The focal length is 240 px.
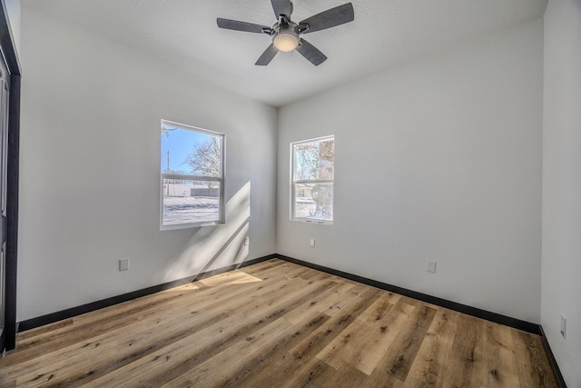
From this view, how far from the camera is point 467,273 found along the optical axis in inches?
92.7

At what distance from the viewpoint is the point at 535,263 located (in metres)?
2.03

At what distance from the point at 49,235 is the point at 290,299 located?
234 centimetres

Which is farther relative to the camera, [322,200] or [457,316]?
[322,200]

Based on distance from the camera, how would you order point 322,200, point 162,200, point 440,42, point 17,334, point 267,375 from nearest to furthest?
point 267,375, point 17,334, point 440,42, point 162,200, point 322,200

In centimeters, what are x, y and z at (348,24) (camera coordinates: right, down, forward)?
(52, -153, 213)

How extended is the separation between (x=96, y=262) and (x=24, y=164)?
1037 millimetres

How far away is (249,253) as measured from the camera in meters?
3.82

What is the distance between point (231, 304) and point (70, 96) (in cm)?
253

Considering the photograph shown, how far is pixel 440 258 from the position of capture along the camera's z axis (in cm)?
251

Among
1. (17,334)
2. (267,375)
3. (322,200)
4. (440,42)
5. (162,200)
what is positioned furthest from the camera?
(322,200)

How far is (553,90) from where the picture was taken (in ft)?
5.76

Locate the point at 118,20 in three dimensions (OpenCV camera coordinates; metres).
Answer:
(-1.55, -1.56, 2.12)

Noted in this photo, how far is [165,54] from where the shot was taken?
2633 millimetres

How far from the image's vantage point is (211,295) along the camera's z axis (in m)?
2.73

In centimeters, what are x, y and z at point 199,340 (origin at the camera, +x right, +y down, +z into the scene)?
(-73, 117, 190)

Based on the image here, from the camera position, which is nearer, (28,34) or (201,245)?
(28,34)

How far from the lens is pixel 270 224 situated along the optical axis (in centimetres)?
416

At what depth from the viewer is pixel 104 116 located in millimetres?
2377

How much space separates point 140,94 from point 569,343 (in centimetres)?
405

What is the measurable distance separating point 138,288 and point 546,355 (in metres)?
3.70

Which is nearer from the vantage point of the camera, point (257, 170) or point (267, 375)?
point (267, 375)

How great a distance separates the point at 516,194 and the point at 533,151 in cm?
38
